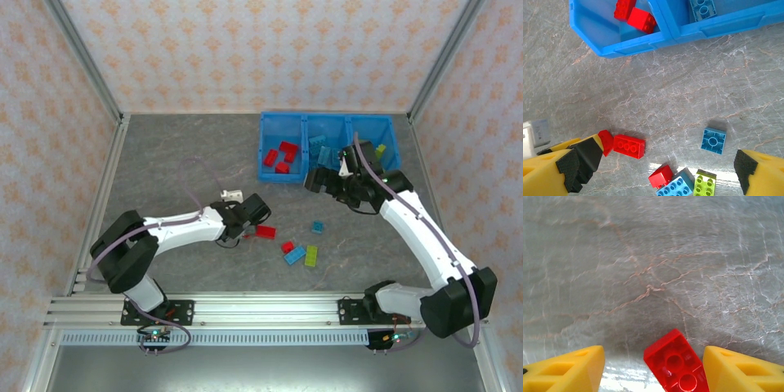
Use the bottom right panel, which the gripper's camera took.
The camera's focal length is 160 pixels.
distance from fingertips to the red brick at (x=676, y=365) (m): 0.027
